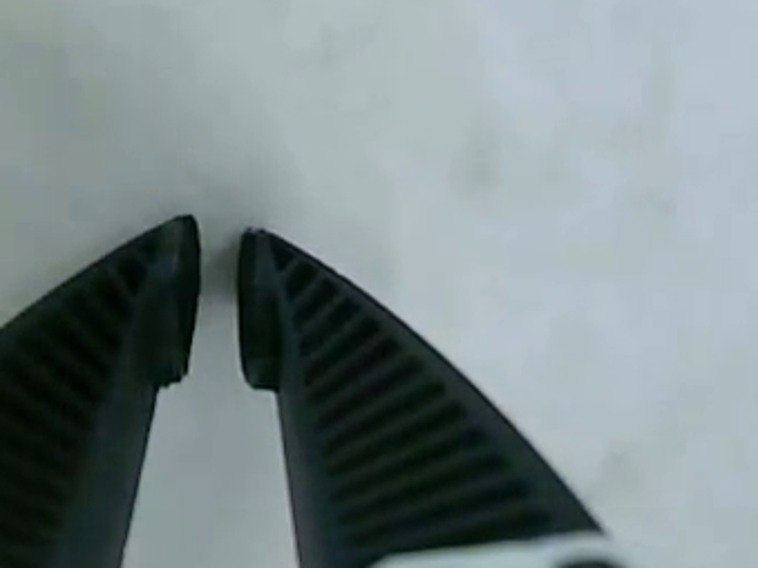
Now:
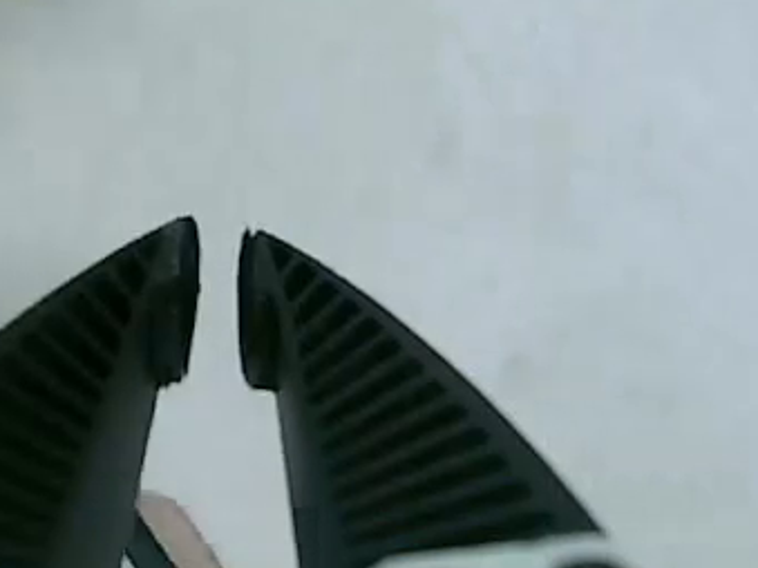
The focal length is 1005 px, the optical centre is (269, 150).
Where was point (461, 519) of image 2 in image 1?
on the gripper
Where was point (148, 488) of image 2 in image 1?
out of view
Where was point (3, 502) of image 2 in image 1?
on the gripper
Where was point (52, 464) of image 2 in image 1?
on the gripper
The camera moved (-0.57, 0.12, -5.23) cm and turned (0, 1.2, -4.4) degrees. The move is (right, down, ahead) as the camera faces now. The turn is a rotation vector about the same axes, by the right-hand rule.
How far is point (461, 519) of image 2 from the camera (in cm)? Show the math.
Same point in image 1: it moves with the camera, so can't triangulate
Depth ≈ 8.7 cm
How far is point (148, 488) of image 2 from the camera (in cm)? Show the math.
Same point in image 1: out of view, so can't triangulate
Depth ≈ 19.6 cm
